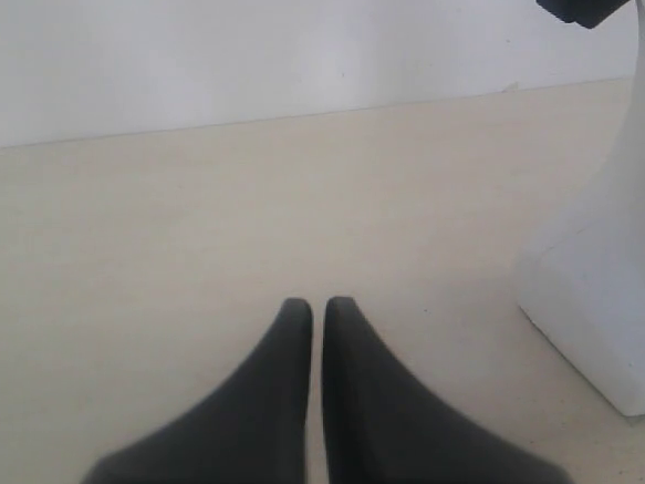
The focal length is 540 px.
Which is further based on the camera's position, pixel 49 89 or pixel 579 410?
pixel 49 89

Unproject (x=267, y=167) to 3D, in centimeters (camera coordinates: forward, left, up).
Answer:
(50.6, 5.2, 6.9)

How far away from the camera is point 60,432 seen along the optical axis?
0.274 meters

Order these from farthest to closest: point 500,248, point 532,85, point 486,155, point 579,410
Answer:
point 532,85, point 486,155, point 500,248, point 579,410

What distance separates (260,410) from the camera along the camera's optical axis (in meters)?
0.072

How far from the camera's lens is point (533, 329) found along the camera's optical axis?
0.986 feet

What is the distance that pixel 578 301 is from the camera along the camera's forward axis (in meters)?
0.267

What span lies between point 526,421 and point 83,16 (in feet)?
1.758

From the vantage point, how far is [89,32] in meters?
0.550

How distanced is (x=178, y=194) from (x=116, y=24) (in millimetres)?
212

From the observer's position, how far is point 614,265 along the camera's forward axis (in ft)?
0.853

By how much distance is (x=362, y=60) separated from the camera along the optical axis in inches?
24.05

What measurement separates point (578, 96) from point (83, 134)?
0.549 metres

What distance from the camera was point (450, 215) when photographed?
0.407 meters

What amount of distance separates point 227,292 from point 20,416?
12.7cm

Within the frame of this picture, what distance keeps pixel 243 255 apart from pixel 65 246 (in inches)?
5.61

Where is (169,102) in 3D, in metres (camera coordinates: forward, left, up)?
(0.601, 0.170, 0.155)

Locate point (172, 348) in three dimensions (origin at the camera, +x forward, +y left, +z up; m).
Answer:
(0.315, 0.085, -0.060)

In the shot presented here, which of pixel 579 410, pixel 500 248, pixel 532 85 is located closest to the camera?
pixel 579 410

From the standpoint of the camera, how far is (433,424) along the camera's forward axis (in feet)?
0.227

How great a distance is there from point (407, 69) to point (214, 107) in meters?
0.228

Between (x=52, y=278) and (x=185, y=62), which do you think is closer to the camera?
(x=52, y=278)

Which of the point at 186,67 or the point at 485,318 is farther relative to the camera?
the point at 186,67
